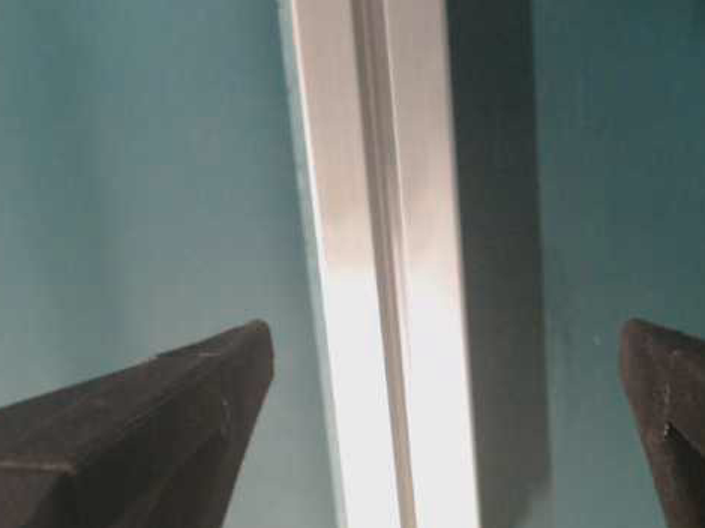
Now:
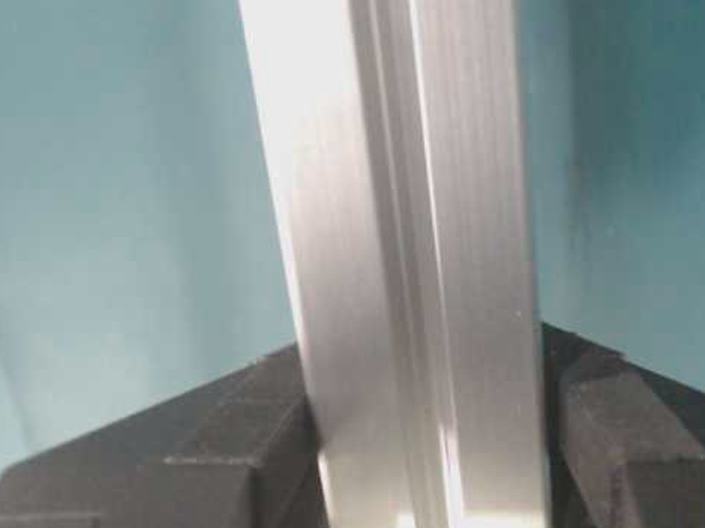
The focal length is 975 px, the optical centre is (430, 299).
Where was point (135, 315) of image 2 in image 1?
hidden
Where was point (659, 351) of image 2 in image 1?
hidden
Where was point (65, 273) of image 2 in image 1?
out of view
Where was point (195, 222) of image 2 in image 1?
[79, 325]
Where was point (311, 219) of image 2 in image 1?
moved
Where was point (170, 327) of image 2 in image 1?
hidden
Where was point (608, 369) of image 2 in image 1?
on the gripper
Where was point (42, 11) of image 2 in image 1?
out of view
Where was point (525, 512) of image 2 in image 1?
out of view
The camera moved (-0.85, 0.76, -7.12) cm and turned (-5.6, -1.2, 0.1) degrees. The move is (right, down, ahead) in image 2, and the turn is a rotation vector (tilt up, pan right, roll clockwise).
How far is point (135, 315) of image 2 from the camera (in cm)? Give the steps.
Match in image 1: hidden, so can't triangulate
Depth by eye: about 35.0 cm
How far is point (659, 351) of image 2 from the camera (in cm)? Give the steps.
Match in image 1: hidden, so can't triangulate
Depth by eye: about 34.9 cm
